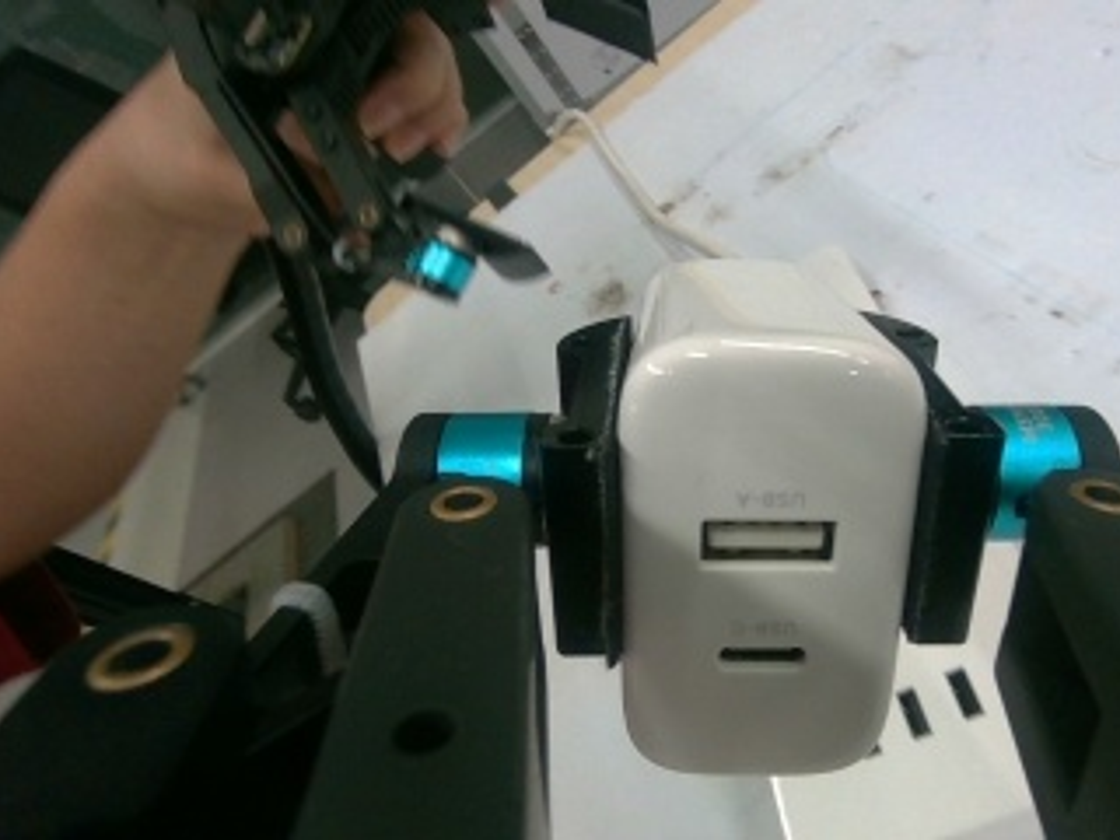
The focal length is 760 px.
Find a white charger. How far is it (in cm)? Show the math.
Position in the image: (775, 397)
Endpoints: (624, 516), (911, 516)
Size in the image = 911 - 624 = 287 px
Physical size ~ 3.3 cm
Depth = focal length * physical size / size in the image = 760 * 3.3 / 287 = 8.7 cm
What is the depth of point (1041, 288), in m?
0.284
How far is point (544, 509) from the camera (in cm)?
8.9
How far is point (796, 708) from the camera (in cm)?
9.5
